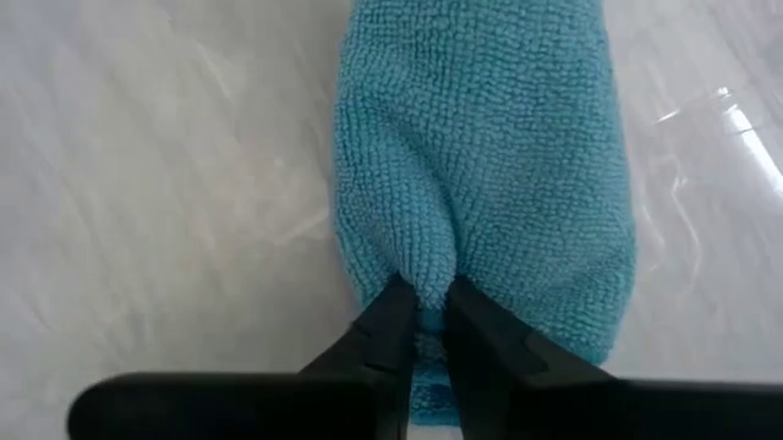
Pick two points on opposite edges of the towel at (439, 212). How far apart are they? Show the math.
True size ~ 9.1 cm
Edges: (335, 212), (630, 212)
Apparent size = 630 - 335 = 295 px
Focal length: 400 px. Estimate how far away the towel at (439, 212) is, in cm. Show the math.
Distance = focal length * true size / apparent size = 400 * 9.1 / 295 = 12.3 cm
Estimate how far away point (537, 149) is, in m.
0.119
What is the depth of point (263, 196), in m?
0.138
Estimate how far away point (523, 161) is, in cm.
11.9
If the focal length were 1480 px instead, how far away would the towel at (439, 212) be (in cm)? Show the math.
Distance = focal length * true size / apparent size = 1480 * 9.1 / 295 = 45.7 cm
